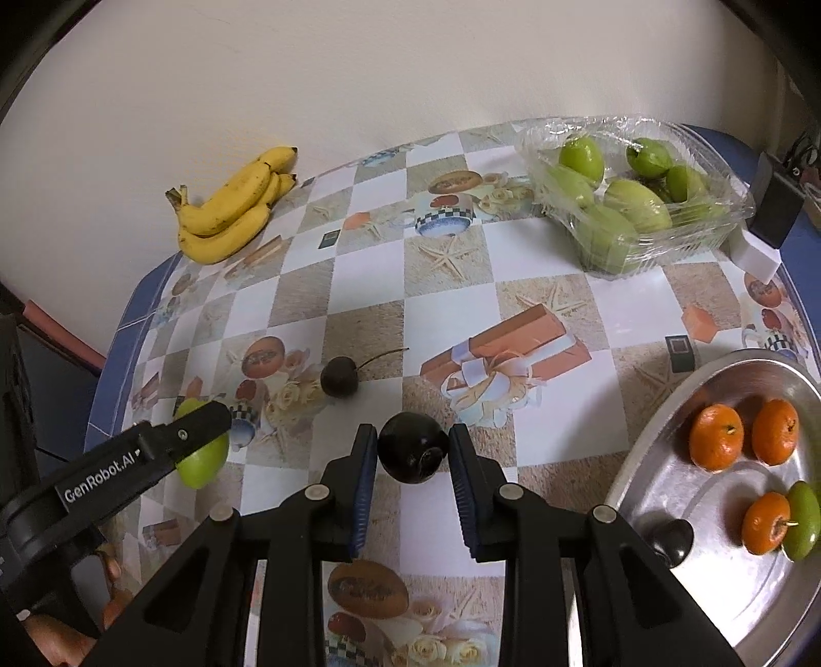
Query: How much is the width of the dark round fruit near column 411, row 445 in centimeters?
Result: 2.7
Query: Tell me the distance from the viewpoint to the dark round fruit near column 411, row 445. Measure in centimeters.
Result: 11.4
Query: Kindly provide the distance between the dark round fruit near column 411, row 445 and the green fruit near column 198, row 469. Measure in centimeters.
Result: 12.4
